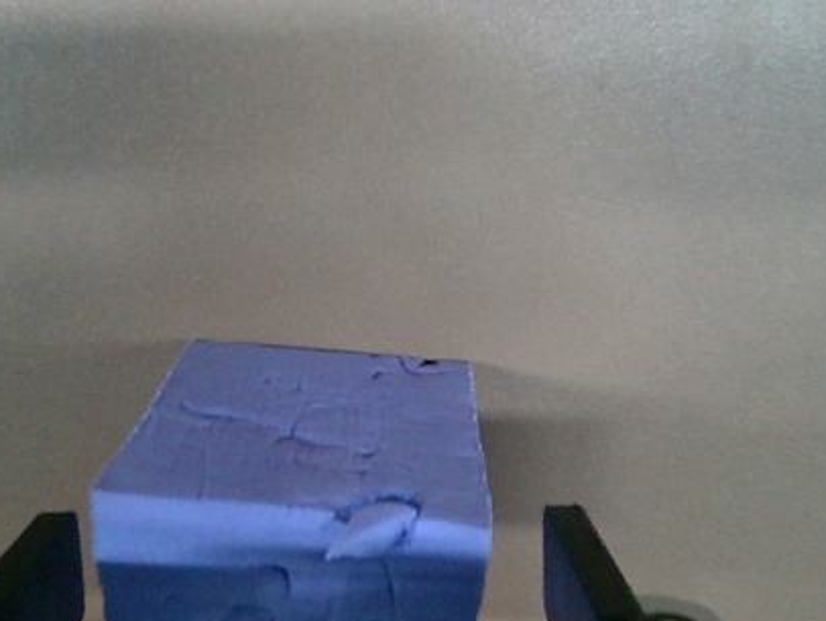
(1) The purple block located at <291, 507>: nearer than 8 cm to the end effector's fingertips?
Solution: yes
